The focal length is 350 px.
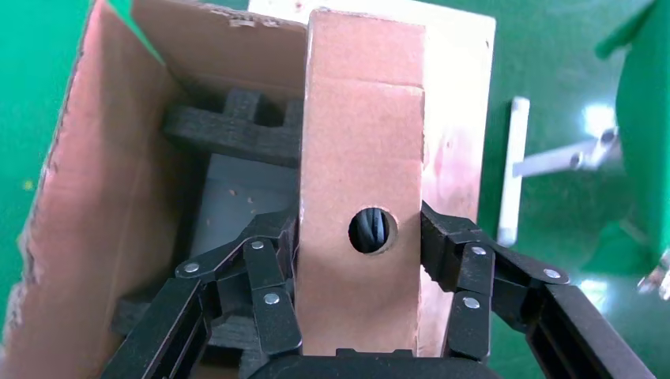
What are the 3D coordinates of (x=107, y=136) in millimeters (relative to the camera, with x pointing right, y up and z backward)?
(-236, 59, -352)

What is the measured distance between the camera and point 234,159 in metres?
0.534

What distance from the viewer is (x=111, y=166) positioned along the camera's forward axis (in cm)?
36.8

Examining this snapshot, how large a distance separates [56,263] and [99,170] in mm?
97

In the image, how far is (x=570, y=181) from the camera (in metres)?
1.281

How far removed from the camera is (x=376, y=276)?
140mm

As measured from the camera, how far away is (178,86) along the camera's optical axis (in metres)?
0.482

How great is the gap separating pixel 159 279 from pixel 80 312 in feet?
0.598

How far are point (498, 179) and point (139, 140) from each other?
1157 mm

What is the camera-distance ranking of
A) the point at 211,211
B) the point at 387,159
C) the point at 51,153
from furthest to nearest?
the point at 211,211 > the point at 51,153 > the point at 387,159

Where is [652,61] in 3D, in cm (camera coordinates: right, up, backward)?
(67.8, 28.3, -73.6)

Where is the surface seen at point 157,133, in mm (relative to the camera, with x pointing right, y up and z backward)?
(-239, 80, -455)

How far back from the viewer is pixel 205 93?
1.650 ft

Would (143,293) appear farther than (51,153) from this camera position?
Yes

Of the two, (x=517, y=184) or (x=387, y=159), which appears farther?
(x=517, y=184)

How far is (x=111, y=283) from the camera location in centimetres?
40.1

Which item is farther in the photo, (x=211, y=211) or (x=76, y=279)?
(x=211, y=211)

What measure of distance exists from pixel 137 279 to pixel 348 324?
427 millimetres

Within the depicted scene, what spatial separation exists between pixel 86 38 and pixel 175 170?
0.812 feet

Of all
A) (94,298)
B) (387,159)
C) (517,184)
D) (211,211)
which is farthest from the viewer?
(517,184)

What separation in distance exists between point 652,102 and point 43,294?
1037 millimetres

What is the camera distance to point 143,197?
0.448 m

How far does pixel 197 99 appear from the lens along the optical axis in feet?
1.714
